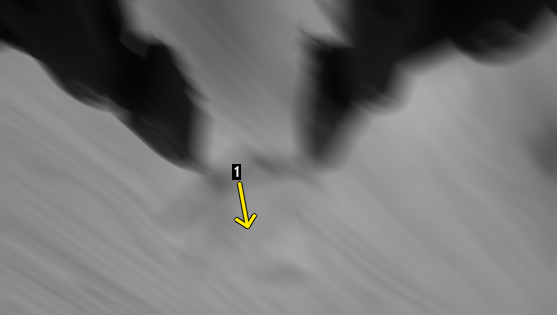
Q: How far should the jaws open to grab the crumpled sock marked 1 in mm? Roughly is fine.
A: about 90 mm
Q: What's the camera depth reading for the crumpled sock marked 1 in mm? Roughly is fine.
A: about 181 mm
